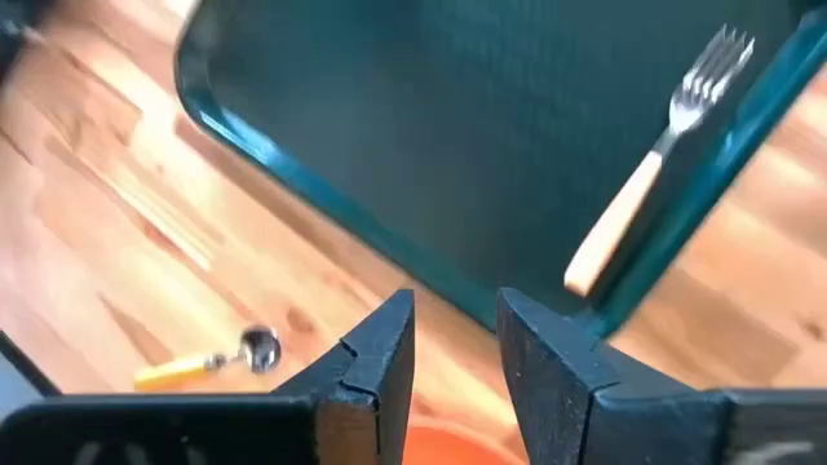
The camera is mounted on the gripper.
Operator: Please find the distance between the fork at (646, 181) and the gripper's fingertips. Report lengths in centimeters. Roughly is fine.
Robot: 26 cm
